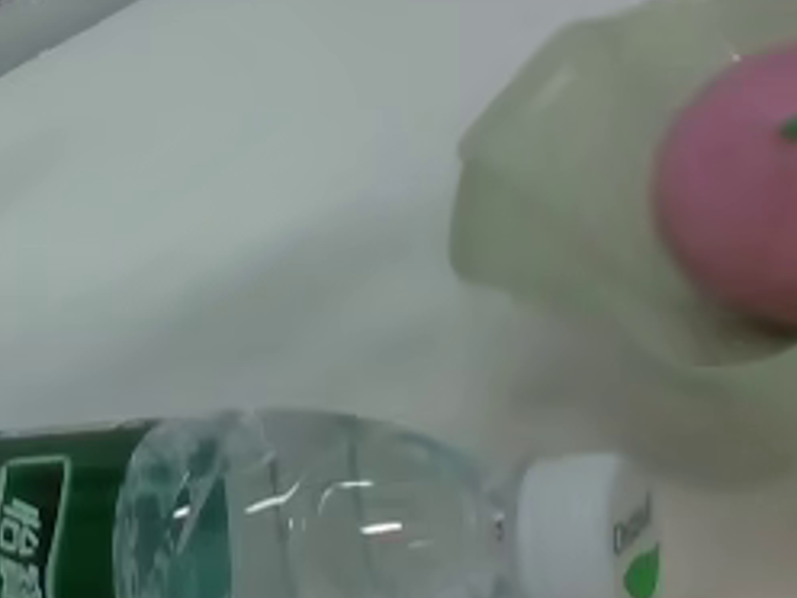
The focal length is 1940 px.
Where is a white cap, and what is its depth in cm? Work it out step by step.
Pixel: (589, 541)
Opposite edges: (515, 541), (660, 541)
Size in the image = 660 - 515 = 145 px
Real size: about 2.7 cm
Depth = focal length * real size / size in the image = 1940 * 2.7 / 145 = 36.1 cm
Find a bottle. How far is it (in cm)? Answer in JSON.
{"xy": [274, 564], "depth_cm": 37.7}
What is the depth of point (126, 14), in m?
0.88
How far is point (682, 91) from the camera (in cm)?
50.1
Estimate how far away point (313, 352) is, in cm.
53.4
